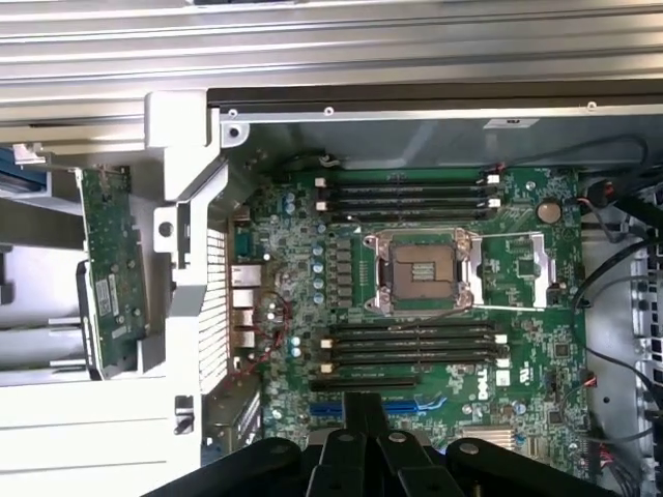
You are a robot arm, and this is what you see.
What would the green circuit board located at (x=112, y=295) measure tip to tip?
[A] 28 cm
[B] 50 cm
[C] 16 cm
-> [C]
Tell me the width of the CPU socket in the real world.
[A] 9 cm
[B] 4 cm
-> [A]
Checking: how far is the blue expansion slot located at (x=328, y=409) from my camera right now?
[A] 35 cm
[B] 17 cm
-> [A]
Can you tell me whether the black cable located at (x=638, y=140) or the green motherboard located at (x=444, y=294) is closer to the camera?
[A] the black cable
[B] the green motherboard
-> [A]
